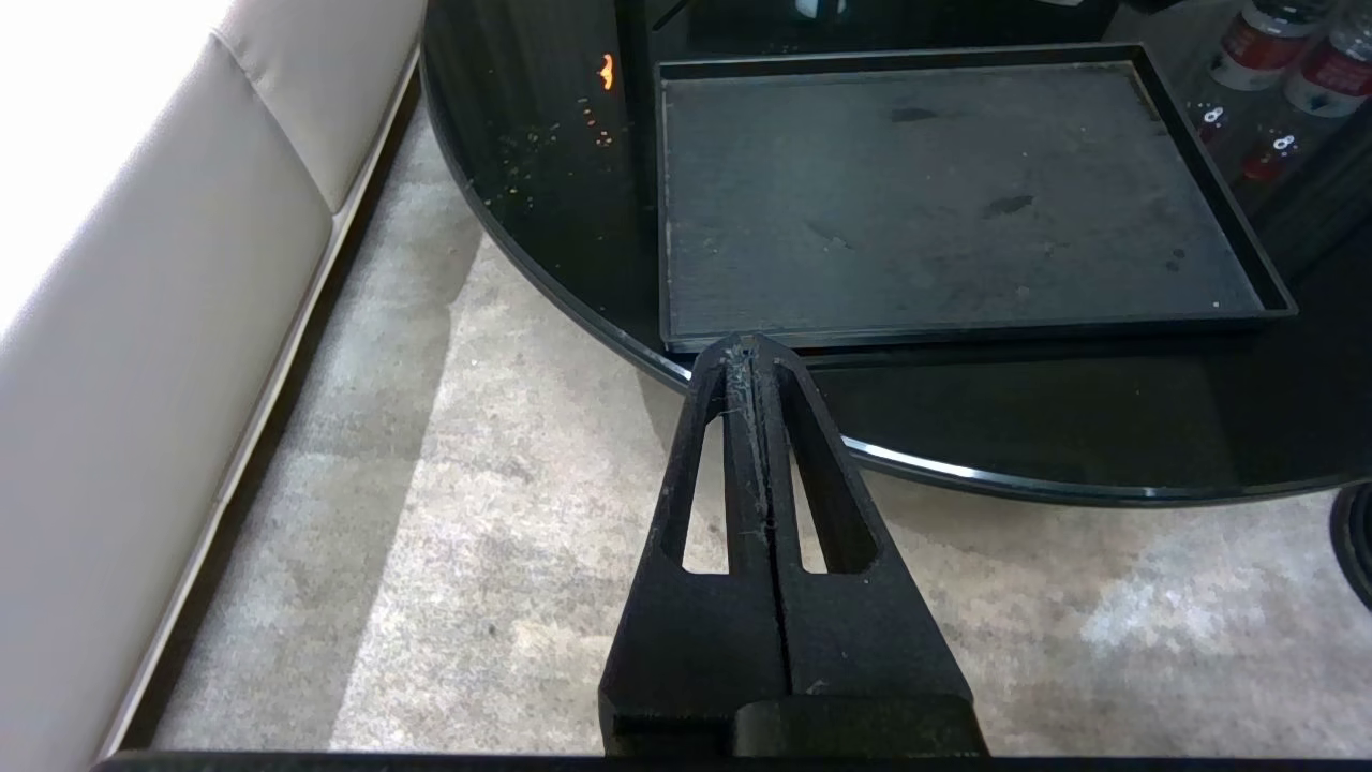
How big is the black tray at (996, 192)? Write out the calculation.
Physical size ≈ 36.2 cm
Edge pixels: (658, 208), (1221, 183)
Apparent size = √((1221 - 658)² + (208 - 183)²) = 564 px
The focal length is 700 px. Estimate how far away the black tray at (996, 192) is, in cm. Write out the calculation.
Depth = focal length · physical size / apparent size = 700 · 36.2 / 564 = 44.9 cm
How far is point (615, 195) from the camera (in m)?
0.470
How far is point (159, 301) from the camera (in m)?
0.591
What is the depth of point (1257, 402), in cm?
38.4
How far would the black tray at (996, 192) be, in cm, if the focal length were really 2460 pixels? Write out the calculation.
Depth = focal length · physical size / apparent size = 2460 · 36.2 / 564 = 157.9 cm
